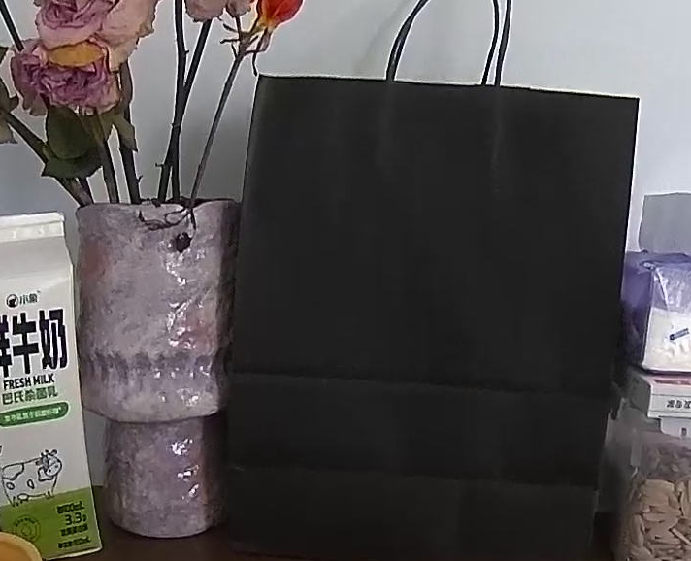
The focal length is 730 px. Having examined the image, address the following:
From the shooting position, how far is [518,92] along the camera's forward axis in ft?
1.488

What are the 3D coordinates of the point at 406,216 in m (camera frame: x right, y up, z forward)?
(0.038, 0.041, 0.467)

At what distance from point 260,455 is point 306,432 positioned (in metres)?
0.037

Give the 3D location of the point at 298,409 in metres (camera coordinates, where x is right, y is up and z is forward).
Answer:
(-0.032, -0.085, 0.481)

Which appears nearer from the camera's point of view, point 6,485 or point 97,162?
point 6,485

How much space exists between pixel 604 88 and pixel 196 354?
36.7 cm

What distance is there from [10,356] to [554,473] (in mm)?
370

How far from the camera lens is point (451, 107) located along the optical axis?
0.464 metres

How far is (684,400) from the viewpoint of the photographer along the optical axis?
40.2cm

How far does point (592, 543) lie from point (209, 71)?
0.473 m

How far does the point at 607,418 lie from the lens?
470mm

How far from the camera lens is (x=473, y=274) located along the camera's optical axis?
1.507 feet

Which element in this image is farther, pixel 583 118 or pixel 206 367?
pixel 206 367

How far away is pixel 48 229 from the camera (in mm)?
470

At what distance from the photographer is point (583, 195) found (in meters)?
0.440

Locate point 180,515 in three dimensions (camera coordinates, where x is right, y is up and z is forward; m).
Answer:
(-0.127, -0.166, 0.506)

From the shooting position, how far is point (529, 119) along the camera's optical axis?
1.476 ft

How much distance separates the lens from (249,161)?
0.477 meters

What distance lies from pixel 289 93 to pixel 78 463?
0.282 meters

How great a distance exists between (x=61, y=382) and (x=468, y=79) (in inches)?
14.43
